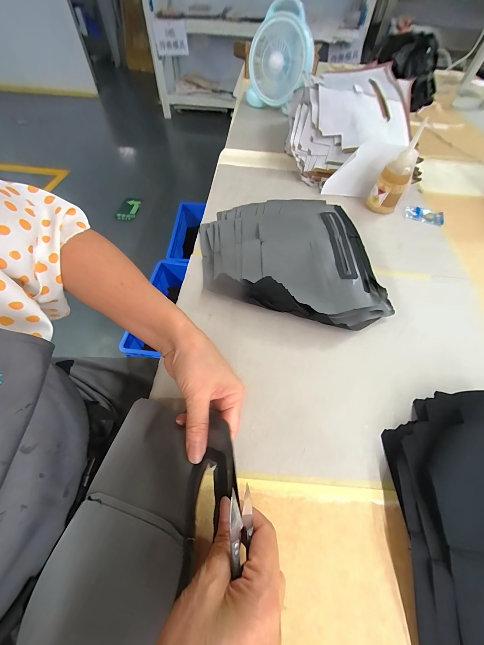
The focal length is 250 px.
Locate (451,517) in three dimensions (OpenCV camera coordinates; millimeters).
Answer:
(203, 189, 239)

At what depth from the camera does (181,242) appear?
1.515m

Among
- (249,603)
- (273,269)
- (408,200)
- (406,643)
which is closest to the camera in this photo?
(249,603)

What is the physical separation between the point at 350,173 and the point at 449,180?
1.103ft

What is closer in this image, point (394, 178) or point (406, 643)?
point (406, 643)

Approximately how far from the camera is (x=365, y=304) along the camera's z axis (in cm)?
36.3

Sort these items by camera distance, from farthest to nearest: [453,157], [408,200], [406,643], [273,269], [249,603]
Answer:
[453,157] > [408,200] > [273,269] > [406,643] > [249,603]

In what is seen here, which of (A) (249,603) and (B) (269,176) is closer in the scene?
(A) (249,603)

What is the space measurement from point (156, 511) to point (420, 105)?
1543 mm

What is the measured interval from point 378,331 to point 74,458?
43.0cm

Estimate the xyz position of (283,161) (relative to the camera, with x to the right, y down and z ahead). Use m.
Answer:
(0.117, -0.452, 0.689)

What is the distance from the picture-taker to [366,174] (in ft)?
1.777

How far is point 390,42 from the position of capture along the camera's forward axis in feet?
2.766

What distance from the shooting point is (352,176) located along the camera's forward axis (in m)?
0.556

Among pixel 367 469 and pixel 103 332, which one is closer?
pixel 367 469

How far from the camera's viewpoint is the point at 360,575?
232 millimetres

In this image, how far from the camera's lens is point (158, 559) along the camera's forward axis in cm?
22.7

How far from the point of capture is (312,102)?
0.607 meters

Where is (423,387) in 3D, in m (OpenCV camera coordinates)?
(0.250, 0.089, 0.340)

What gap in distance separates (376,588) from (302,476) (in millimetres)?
105

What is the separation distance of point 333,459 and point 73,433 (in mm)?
287

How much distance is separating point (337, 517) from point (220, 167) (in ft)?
2.439

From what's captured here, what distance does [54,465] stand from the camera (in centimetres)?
22.1
